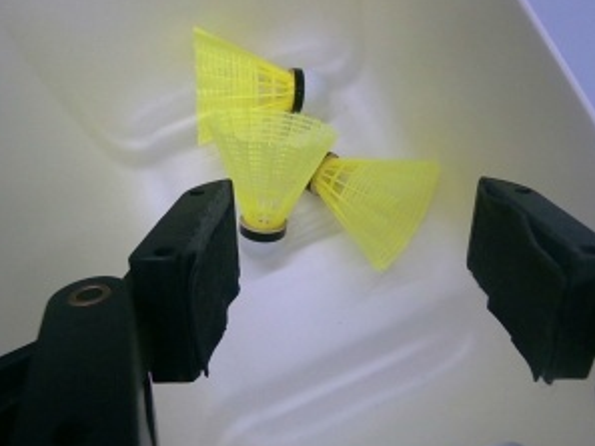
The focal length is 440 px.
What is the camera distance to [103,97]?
25.8 centimetres

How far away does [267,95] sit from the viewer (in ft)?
0.82

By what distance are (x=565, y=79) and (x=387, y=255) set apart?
136mm

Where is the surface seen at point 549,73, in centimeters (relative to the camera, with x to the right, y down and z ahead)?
(7.6, -4.6, 12.7)

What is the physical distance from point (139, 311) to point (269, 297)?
18.1 centimetres

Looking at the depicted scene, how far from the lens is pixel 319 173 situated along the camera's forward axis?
0.798 feet

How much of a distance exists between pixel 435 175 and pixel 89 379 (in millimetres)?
203

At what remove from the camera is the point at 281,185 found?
21.7cm

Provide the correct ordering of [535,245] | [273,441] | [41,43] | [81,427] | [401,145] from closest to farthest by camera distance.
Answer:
1. [81,427]
2. [535,245]
3. [41,43]
4. [273,441]
5. [401,145]

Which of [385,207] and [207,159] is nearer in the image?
[385,207]

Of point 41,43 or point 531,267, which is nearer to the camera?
point 531,267

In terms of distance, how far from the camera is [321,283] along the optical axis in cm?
25.5

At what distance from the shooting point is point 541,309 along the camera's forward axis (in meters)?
0.08

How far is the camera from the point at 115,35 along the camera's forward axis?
233 millimetres

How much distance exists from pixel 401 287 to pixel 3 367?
0.21 metres

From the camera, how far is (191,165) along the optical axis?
0.28 metres

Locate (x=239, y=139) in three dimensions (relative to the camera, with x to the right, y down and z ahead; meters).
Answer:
(-0.026, -0.038, 0.197)

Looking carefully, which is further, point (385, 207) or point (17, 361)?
point (385, 207)

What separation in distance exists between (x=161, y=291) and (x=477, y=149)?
15.7cm

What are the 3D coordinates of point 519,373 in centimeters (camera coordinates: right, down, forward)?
(12.6, 8.5, 23.6)

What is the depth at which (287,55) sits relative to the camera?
0.28 m

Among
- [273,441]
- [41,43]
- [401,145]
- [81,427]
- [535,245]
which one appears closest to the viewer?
[81,427]

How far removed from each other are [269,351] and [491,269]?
0.17 meters
